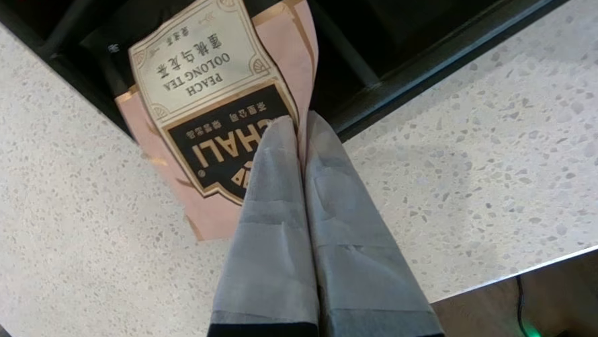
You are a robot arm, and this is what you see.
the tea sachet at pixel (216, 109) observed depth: 5.4 inches
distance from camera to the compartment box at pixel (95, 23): 5.3 inches
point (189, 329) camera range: 12.4 inches
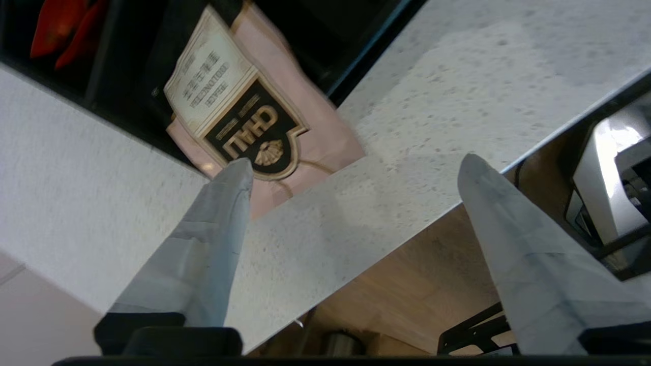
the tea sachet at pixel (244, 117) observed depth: 5.5 inches
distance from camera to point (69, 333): 44.3 inches
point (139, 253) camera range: 13.3 inches
